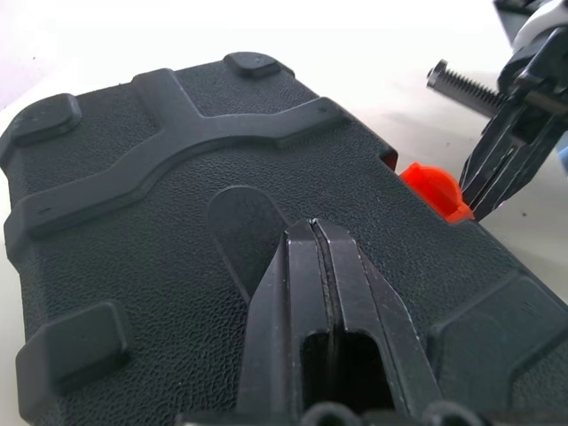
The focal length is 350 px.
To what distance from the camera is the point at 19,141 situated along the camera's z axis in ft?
0.45

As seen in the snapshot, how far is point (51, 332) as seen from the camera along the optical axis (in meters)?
0.09

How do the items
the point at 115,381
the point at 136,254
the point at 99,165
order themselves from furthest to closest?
the point at 99,165 > the point at 136,254 > the point at 115,381

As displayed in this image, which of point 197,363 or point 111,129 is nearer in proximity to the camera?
point 197,363

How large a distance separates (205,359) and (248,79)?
129mm

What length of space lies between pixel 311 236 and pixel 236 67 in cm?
12.0

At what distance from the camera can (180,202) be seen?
0.388 ft

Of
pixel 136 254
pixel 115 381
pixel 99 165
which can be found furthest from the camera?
pixel 99 165

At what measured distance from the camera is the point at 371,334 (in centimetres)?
5.8

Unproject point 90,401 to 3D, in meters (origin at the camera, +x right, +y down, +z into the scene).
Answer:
(-0.046, 0.044, 0.082)

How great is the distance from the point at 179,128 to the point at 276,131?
3.9 cm

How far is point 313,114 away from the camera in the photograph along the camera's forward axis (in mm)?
145

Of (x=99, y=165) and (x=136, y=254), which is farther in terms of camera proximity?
(x=99, y=165)

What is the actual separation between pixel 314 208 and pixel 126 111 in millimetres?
95

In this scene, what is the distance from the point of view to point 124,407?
0.08m

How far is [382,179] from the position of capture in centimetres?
12.6

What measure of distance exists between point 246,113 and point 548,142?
0.14m

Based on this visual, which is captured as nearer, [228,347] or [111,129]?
[228,347]

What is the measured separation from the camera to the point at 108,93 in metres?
0.16

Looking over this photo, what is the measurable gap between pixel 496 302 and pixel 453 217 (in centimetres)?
3.3

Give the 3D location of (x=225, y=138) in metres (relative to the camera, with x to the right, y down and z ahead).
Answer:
(-0.022, -0.029, 0.135)

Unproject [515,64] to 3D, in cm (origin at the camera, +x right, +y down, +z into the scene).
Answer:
(11.7, -7.7, 17.7)

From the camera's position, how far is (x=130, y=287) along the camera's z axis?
9.9 centimetres
